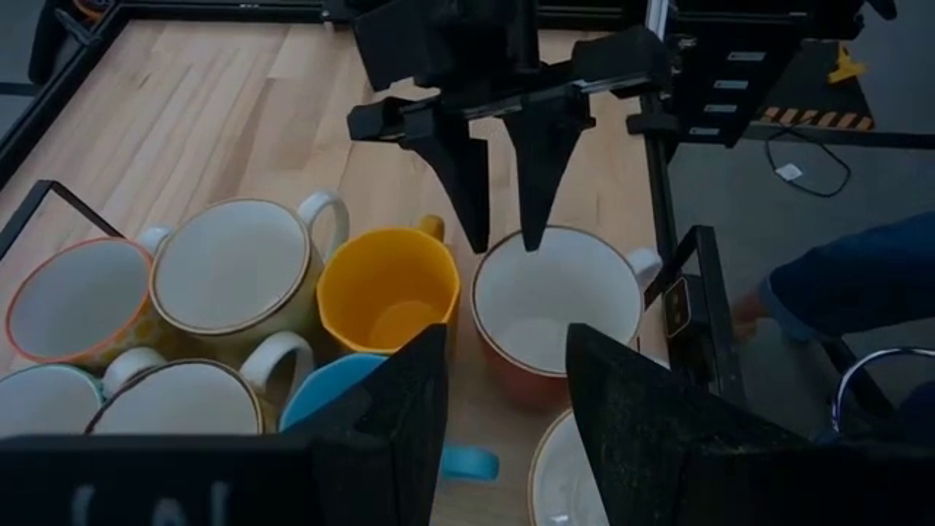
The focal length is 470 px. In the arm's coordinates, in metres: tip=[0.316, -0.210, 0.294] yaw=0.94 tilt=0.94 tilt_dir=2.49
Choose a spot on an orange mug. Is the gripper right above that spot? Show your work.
Orange mug: pixel (389, 298)
Going straight down, the gripper lands at: (478, 506)
Gap right in the picture ≈ -0.070 m
Gap up in the picture ≈ 0.141 m
Picture right, in the arm's axes = (cos(yaw), sin(yaw)) = (cos(0.94), sin(0.94)) = (0.590, 0.808)
Picture up, in the arm's axes = (-sin(yaw), cos(yaw)) = (-0.808, 0.590)
Move = gap right × picture right + gap up × picture up = -0.070 × (0.590, 0.808) + 0.141 × (-0.808, 0.590) = (-0.155, 0.027) m
New position = tip + move = (0.316, -0.210) + (-0.155, 0.027) = (0.161, -0.183) m
Distance to move = √((-0.155)² + 0.027²) = 0.157 m
Lined up (within 0.02 m)? 0.157 ≥ 0.02, so no
